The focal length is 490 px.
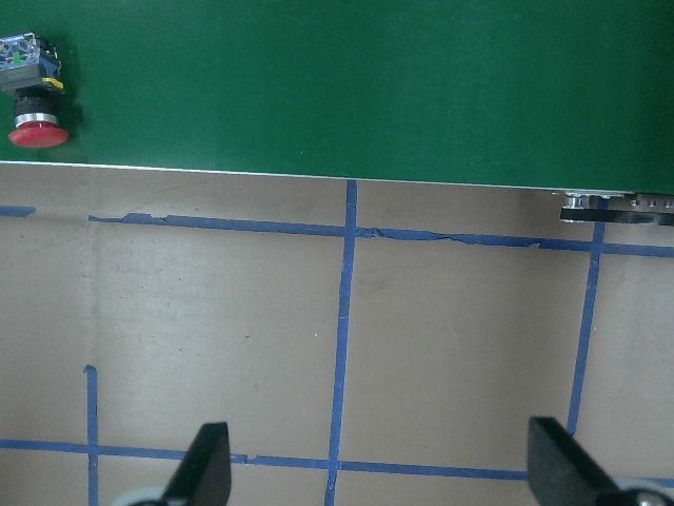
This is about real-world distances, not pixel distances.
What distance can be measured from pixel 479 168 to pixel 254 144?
179 mm

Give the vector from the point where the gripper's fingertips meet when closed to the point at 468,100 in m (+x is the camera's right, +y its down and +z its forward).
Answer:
(0.089, -0.177, 0.223)

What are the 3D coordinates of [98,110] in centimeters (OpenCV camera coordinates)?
(-19.0, -11.3, 38.6)

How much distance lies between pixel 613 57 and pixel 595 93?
0.099 feet

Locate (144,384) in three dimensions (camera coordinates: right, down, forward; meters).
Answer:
(-0.195, 0.131, 0.490)

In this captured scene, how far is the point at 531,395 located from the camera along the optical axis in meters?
0.490

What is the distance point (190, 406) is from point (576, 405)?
389 millimetres

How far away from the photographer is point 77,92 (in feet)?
1.264

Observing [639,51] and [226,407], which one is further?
[226,407]

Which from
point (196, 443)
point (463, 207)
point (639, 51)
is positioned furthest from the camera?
point (463, 207)

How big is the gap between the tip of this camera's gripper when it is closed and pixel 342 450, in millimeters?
367

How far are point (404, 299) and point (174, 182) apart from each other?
0.811ft

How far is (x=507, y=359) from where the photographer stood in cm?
48.5

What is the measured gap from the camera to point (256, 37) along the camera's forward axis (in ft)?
1.244

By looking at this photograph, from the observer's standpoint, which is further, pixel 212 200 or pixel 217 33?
pixel 212 200

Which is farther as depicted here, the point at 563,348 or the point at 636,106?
the point at 563,348

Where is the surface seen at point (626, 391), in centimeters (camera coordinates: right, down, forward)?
(28.7, 13.9, 48.9)

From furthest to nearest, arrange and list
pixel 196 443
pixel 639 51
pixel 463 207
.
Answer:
pixel 463 207 > pixel 639 51 > pixel 196 443

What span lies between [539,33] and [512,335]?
27.2 centimetres

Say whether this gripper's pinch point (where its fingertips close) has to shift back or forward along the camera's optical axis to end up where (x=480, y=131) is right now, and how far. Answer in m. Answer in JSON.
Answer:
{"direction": "forward", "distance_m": 0.225}

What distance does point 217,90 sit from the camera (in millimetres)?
384

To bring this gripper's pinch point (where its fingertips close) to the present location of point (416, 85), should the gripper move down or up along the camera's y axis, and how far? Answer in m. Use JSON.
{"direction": "up", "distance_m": 0.188}

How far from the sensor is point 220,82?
1.257 ft

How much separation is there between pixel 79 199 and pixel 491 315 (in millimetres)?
412

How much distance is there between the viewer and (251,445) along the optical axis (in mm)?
498

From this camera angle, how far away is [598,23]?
37.7 centimetres

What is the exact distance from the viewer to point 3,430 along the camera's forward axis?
498mm
